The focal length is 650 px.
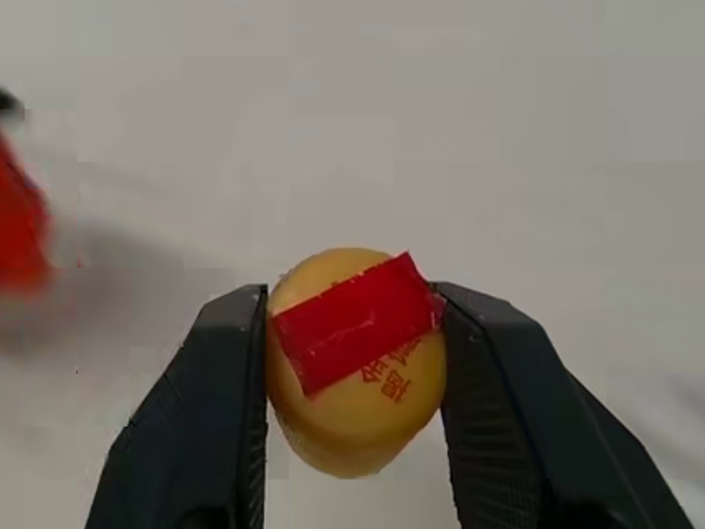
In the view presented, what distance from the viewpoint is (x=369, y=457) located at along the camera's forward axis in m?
0.09

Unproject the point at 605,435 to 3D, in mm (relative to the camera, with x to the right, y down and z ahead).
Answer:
(25, 17, 68)

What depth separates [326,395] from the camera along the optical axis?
0.273ft

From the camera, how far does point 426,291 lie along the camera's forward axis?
0.301ft

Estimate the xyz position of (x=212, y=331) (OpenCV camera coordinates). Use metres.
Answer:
(-0.017, 0.008, 0.079)

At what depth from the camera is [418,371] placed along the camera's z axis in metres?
0.09

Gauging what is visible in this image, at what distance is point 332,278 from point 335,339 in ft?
0.03

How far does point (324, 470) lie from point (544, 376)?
0.118 feet

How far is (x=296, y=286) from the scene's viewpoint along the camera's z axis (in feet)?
0.29

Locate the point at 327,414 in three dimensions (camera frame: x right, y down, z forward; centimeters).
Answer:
(-0.3, 1.9, 8.3)

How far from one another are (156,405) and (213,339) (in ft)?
0.04

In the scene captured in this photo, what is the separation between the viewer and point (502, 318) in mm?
85

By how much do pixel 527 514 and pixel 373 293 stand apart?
3.3 centimetres

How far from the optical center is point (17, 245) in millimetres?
222

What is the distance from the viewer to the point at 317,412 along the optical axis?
0.273 ft

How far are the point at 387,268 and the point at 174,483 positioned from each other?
42mm

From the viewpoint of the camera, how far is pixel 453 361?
0.09 m
